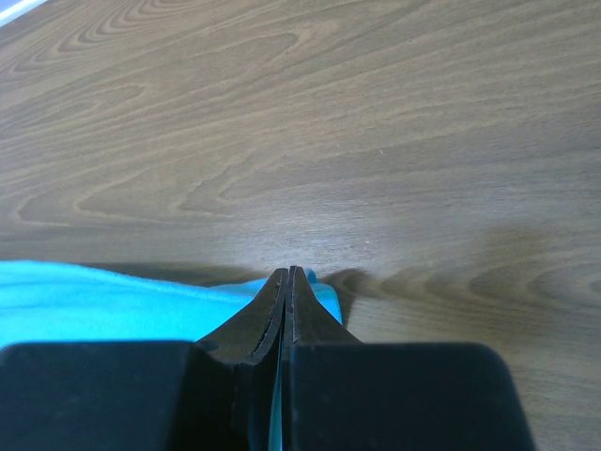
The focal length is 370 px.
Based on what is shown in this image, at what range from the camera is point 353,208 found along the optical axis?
0.218 m

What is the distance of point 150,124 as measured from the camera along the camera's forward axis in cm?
30.9

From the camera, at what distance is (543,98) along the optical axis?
0.580 ft

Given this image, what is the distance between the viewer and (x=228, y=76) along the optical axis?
0.894 ft

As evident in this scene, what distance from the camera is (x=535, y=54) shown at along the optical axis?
0.590 feet

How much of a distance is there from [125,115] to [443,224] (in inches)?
11.16

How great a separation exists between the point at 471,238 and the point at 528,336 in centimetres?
5.2

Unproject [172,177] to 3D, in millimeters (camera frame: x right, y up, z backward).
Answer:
(-102, 40, -291)

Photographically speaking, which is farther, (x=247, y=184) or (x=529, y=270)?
(x=247, y=184)

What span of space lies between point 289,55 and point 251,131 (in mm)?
56

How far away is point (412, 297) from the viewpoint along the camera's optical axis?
19.7 centimetres

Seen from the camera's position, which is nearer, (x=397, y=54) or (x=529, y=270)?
(x=529, y=270)

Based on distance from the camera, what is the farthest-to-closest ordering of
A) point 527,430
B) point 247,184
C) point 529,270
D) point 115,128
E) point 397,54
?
point 115,128
point 247,184
point 397,54
point 529,270
point 527,430

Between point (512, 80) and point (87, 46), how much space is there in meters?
0.381

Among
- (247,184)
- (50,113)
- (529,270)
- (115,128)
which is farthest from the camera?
(50,113)

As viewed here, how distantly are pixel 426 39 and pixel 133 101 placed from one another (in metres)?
0.246

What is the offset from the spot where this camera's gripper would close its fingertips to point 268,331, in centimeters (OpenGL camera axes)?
(-0.3, -0.4, 6.4)

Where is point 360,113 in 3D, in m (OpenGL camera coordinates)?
(0.035, 0.068, -0.221)

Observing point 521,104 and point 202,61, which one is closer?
point 521,104

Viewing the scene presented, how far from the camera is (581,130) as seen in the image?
6.63 inches

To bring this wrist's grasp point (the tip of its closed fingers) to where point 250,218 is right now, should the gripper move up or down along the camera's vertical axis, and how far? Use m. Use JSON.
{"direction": "up", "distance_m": 0.026}

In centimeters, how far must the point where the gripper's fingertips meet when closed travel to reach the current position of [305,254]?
8.1

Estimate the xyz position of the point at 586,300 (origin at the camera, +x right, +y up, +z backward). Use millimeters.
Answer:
(126, -32, -162)

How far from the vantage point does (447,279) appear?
190 millimetres

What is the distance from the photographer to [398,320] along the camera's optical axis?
19.9 centimetres

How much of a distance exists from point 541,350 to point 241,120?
22.3cm

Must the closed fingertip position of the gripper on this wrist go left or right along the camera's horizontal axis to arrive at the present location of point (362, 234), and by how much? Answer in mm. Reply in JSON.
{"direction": "right", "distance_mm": 40}
